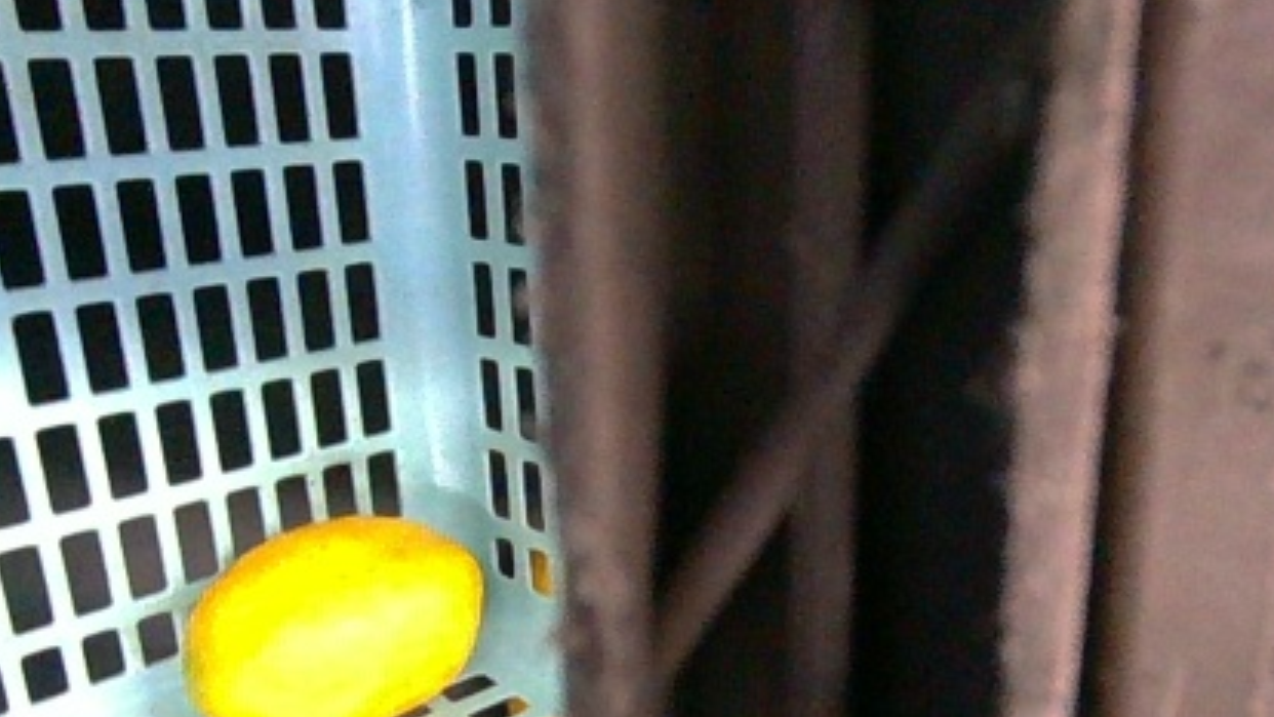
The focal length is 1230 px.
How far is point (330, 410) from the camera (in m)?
0.338
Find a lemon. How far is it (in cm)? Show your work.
Position in the image: (336, 629)
Edges: (185, 675), (484, 589)
Size in pixels = sqrt((484 - 185)^2 + (675 - 589)^2) = 311 px
Physical size ≈ 7.9 cm
Depth = focal length * physical size / size in pixels = 1230 * 7.9 / 311 = 31.2 cm
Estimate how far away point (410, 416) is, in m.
0.354
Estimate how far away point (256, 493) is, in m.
0.330
